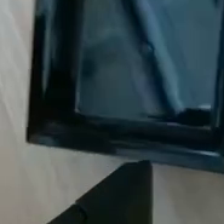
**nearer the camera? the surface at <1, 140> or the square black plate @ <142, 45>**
the square black plate @ <142, 45>

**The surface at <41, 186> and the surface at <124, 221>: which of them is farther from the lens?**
the surface at <41, 186>

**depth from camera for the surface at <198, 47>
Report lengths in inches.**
4 inches

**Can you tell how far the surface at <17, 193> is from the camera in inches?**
6 inches

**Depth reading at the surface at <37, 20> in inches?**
5 inches

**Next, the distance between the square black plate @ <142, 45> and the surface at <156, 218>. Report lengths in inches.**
2 inches

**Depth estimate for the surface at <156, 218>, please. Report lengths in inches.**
5 inches

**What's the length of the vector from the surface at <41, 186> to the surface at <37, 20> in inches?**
2 inches

